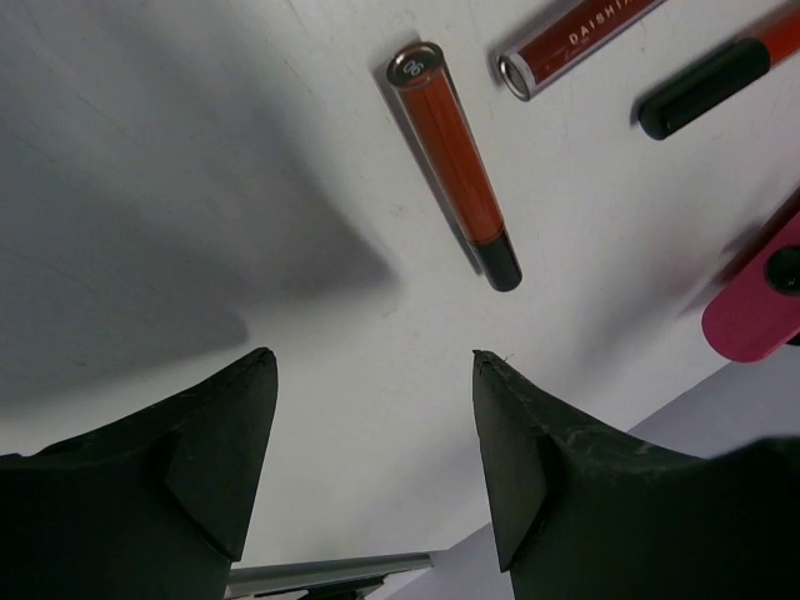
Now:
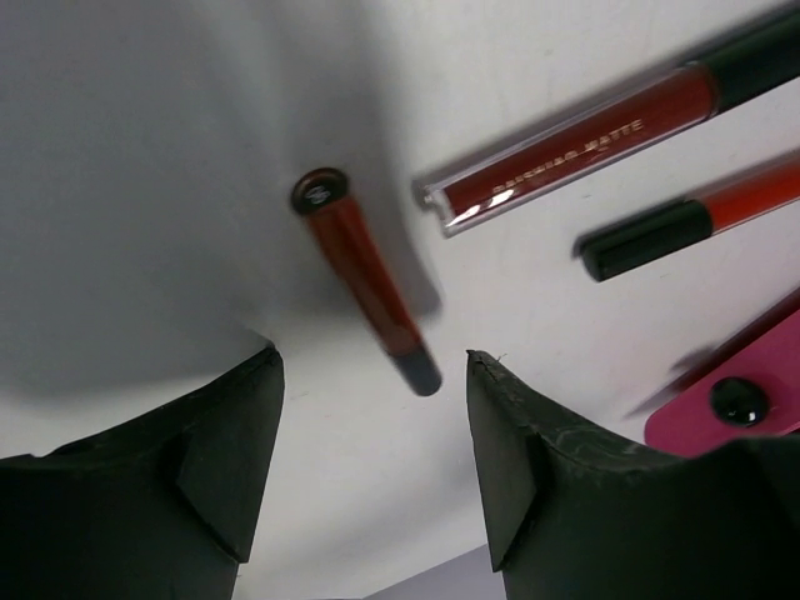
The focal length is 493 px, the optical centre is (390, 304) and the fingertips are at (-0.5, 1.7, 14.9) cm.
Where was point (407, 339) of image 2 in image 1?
[489, 226]
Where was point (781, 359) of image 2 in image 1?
out of view
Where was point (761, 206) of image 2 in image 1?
out of view
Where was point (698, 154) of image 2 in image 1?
out of view
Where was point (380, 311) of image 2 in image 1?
[465, 195]
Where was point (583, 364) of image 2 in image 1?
[643, 251]
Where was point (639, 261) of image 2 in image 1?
[700, 110]
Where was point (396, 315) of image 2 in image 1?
[480, 199]
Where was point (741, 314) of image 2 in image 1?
[792, 175]
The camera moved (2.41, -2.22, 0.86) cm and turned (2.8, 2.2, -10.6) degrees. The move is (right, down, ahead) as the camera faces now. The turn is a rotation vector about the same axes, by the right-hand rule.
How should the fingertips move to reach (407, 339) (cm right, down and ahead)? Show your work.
Same point in image 1: (489, 226)
Lens distortion: small
With the camera's turn undone = (489, 226) rotated by (-2.8, -2.2, 10.6) degrees = (479, 268)
Parallax in x = 479 − 407 = 72 px
Pixels from centre = 479 − 390 = 89 px
Depth = (focal length × move right − pixels from centre × move ahead) / parallax = (493 × 2.41 − 89 × 0.86) / 72 = (1188.13 − 76.54) / 72 = 1111.59 / 72 = 15.4 cm
Right of the camera = (x − centre x) × depth / focal length = (407 − 390) × 15.4 / 493 = 0.5 cm
Down from the camera = (y − centre y) × depth / focal length = (339 − 304) × 15.4 / 493 = 1.1 cm
From the fingertips = (right, down, depth) − fingertips = (0.5, 1.1, 15.4) − (-0.5, 1.7, 14.9) = (1.0, -0.6, 0.5) cm
Between the fingers? maybe
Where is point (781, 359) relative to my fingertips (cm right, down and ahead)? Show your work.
Same point in image 1: out of view, so can't triangulate
Estimated depth ≈ 27.9 cm
Right of the camera ≈ 22.5 cm
Down from the camera ≈ 3.1 cm
From the fingertips = (right, down, depth) − fingertips = (22.5, 3.1, 27.9) − (-0.5, 1.7, 14.9) = (23.0, 1.4, 13.0) cm
Between the fingers? no
